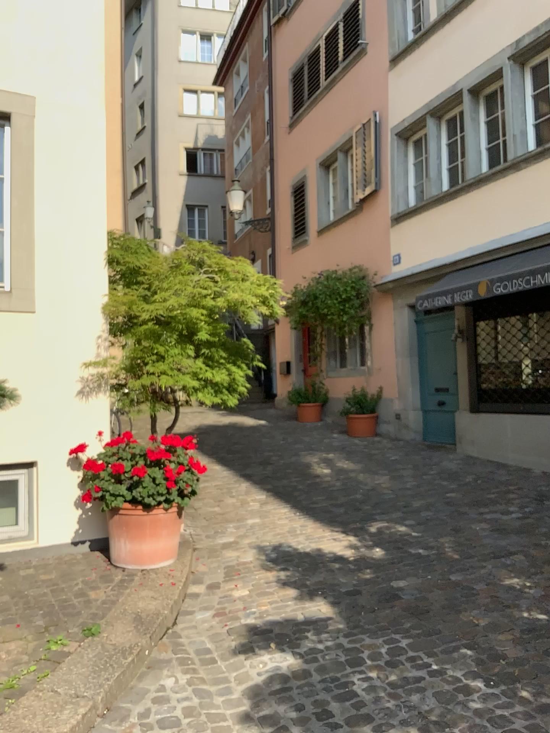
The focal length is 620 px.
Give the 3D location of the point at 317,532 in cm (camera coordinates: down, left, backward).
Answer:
(134, -33, -491)

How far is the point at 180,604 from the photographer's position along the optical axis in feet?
11.5

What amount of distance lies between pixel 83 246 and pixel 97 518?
196 cm

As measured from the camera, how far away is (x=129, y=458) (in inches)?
159

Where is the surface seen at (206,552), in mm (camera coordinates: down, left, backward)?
(1366, 507, -4465)

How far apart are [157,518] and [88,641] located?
44.8 inches

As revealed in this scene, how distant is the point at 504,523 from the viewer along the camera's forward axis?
4961 mm

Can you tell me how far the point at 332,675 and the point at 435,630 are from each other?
0.69 meters

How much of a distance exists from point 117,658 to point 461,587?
6.67 ft

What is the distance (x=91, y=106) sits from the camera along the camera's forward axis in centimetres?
451

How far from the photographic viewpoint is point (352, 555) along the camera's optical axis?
4.30 meters

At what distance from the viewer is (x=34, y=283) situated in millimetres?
4281

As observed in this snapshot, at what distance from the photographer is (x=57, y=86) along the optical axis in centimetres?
441

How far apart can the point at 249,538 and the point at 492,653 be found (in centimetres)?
228

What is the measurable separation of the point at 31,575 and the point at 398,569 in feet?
7.49

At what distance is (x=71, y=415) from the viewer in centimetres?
437

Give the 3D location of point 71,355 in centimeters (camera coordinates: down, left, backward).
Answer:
(-7, 146, -440)

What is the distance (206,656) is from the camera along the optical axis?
294 centimetres
